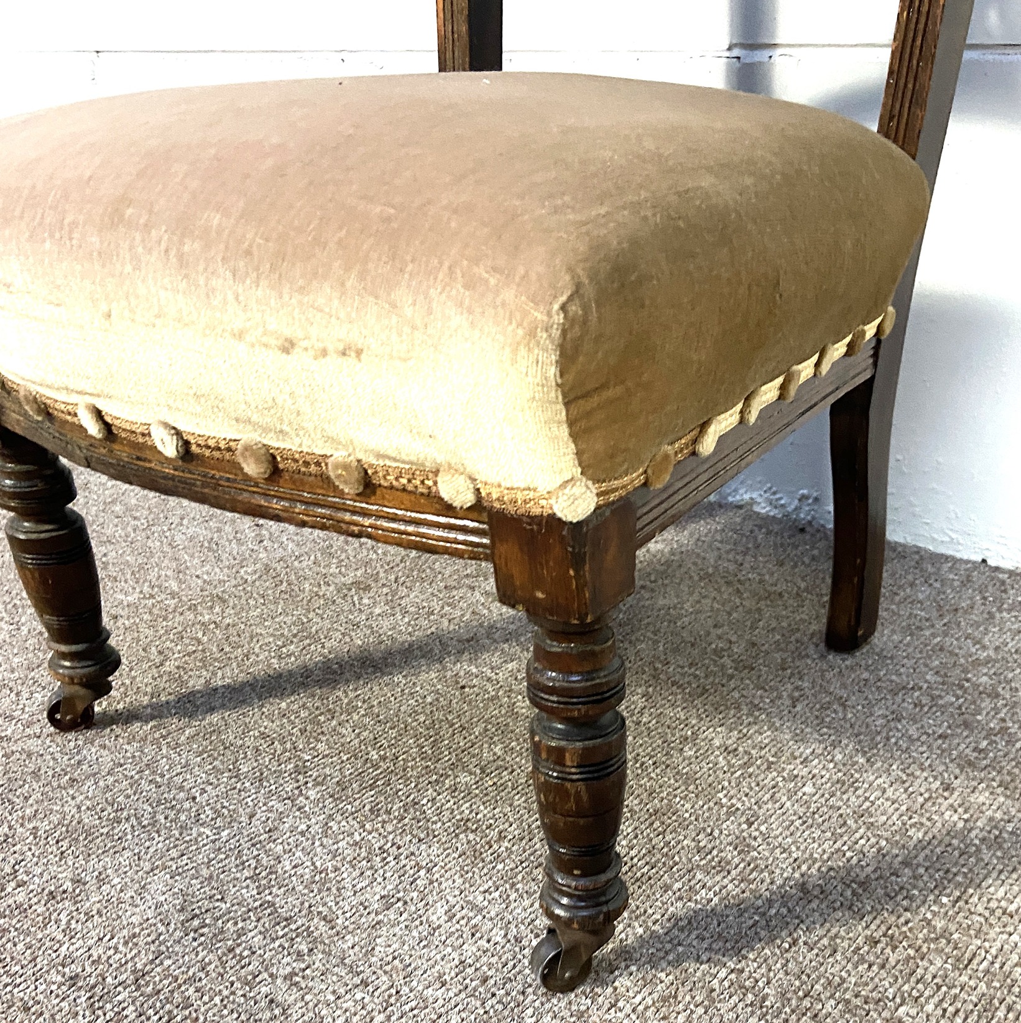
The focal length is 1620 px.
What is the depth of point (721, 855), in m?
0.87
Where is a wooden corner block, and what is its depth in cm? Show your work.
Position in the image: (565, 563)
Opposite edges: (493, 567), (633, 558)
Size in the image = sqrt((633 - 493)^2 + (567 - 558)^2) = 140 px
True size ≈ 5.8 cm
Distance from the camera = focal length * true size / size in the image = 1620 * 5.8 / 140 = 67.1 cm
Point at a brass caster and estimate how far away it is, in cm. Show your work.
Position in the image: (567, 958)
Opposite edges: (535, 978), (612, 926)
Size in the image = sqrt((612 - 535)^2 + (978 - 926)^2) = 93 px
True size ≈ 4.5 cm
Distance from the camera = focal length * true size / size in the image = 1620 * 4.5 / 93 = 78.4 cm
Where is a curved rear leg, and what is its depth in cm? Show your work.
Position in the image: (859, 512)
Opposite edges: (850, 648), (870, 377)
Size in the image = sqrt((870 - 850)^2 + (648 - 377)^2) = 272 px
True size ≈ 16.9 cm
Distance from the camera = focal length * true size / size in the image = 1620 * 16.9 / 272 = 100.7 cm
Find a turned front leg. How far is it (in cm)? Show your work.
Position in the image: (575, 716)
Opposite edges: (567, 524), (579, 982)
Size in the image = sqrt((579 - 567)^2 + (982 - 524)^2) = 458 px
True size ≈ 20.3 cm
Distance from the camera = focal length * true size / size in the image = 1620 * 20.3 / 458 = 71.8 cm
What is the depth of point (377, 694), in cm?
102.5
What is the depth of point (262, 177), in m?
0.69
